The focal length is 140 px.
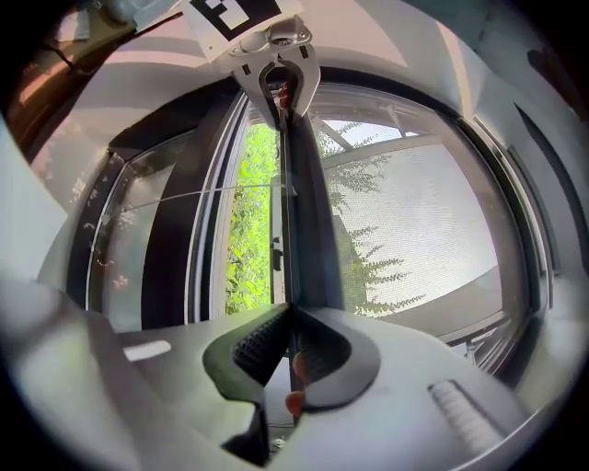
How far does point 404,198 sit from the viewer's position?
38.2 cm

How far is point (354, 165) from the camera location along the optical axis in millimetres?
479

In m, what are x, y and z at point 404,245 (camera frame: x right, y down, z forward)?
(0.331, 0.030, 0.353)

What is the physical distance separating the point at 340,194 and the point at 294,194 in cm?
40.3

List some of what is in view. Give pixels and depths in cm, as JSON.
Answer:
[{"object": "rail", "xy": [301, 202], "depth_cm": 11.9}]

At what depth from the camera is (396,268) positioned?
322mm

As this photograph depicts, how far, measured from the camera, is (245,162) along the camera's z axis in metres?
0.604

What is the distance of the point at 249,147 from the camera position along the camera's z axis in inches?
24.43

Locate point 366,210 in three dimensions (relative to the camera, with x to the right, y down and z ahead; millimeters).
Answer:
(240, -82, 424)

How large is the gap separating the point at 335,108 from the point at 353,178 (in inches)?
9.74

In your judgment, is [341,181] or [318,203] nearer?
[318,203]

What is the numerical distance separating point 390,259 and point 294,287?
1.144 ft

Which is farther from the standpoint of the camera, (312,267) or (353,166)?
(353,166)

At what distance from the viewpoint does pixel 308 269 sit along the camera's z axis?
106 mm

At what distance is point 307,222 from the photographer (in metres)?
0.114

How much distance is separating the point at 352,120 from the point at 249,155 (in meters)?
0.483

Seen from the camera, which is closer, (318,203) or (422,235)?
(318,203)

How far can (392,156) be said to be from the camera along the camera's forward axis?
424 millimetres
